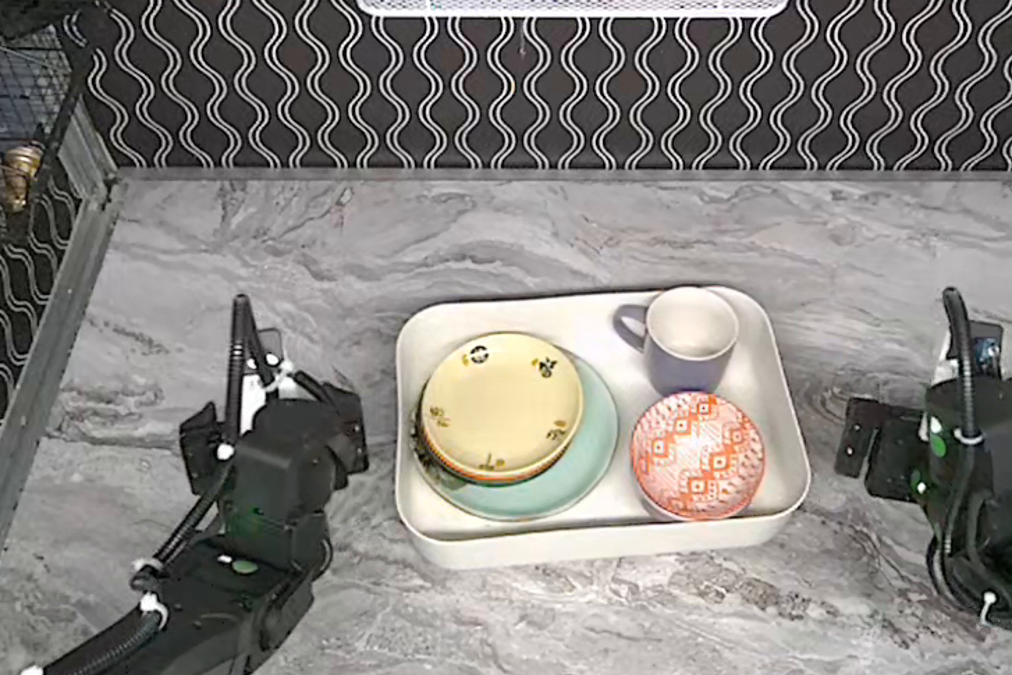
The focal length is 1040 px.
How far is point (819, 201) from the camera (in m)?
1.208
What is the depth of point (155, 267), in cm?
114.0
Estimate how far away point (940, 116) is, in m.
1.204
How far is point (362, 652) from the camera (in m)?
0.881
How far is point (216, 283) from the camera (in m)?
1.128
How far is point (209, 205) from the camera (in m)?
1.201
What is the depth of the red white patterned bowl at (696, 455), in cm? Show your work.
Edge pixels: (649, 408), (742, 502)
Physical size ≈ 11.7 cm
Size in the image = √((742 − 649)² + (502 − 408)²) = 132 px
Depth = focal length × physical size / size in the image = 1040 × 11.7 / 132 = 92.2 cm
